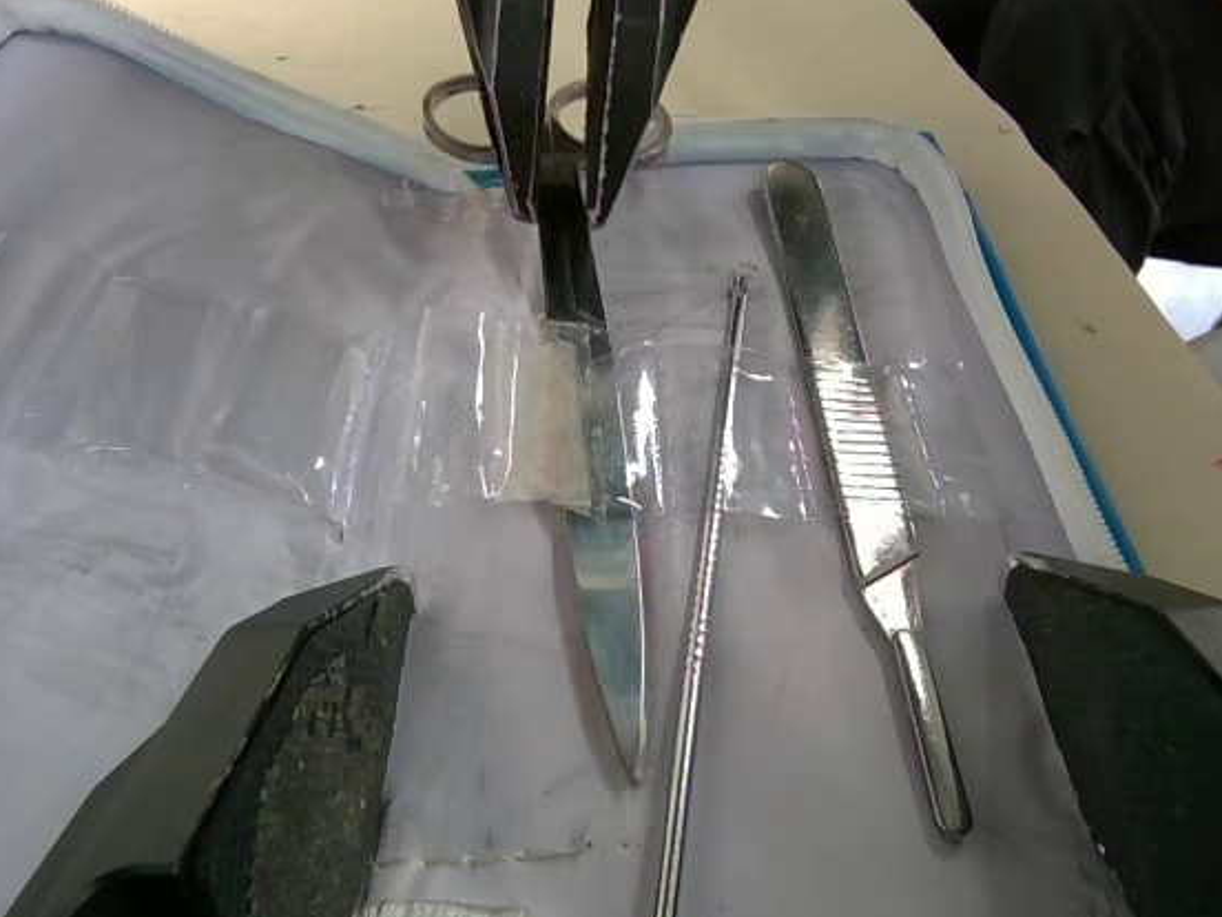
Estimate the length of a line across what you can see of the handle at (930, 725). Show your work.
True size ≈ 2.3 cm
Endpoints: (909, 630), (957, 839)
Size in pixels = √((957 - 909)² + (839 - 630)²) = 214 px
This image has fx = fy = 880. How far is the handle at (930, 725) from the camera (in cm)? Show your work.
Depth = focal length × true size / size in pixels = 880 × 2.3 / 214 = 9.5 cm
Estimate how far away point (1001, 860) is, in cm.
8.3
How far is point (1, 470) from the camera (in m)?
0.10
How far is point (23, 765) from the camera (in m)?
0.08
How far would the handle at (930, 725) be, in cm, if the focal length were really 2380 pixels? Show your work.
Depth = focal length × true size / size in pixels = 2380 × 2.3 / 214 = 25.6 cm
